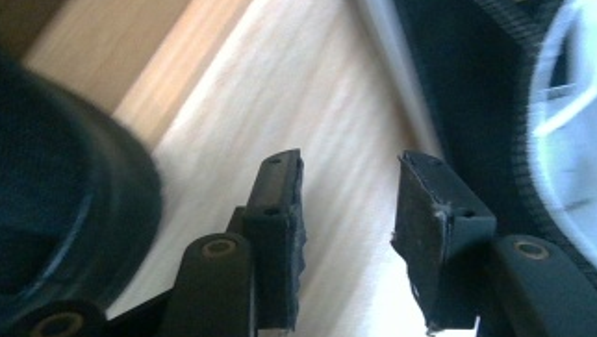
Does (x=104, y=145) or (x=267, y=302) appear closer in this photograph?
(x=267, y=302)

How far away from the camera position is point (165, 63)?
191 millimetres

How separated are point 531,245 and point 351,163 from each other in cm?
10.5

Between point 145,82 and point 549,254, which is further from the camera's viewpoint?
point 145,82

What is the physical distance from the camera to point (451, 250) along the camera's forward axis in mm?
77

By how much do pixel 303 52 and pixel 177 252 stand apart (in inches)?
4.16

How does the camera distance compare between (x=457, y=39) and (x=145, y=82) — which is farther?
(x=145, y=82)

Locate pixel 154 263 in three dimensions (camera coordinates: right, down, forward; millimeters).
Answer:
(-61, 41, 174)

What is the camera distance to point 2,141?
0.366 ft

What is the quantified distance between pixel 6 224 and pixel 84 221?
2.0 centimetres

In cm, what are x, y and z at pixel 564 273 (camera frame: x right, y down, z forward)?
(4.4, 1.7, 6.4)

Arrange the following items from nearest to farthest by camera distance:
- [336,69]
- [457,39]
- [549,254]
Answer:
[549,254], [457,39], [336,69]

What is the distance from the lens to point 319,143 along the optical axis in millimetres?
178

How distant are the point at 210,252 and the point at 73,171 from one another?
0.242 ft

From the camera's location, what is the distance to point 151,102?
0.613ft

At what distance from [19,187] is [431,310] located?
111 mm

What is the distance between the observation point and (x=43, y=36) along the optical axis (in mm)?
201

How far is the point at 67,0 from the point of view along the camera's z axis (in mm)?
204

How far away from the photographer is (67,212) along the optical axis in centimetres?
12.2

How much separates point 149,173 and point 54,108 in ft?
0.143

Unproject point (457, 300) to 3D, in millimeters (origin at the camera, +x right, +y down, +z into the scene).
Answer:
(32, 27, 80)

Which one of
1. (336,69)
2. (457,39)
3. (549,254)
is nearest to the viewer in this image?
(549,254)

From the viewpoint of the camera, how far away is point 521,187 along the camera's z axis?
0.114 m
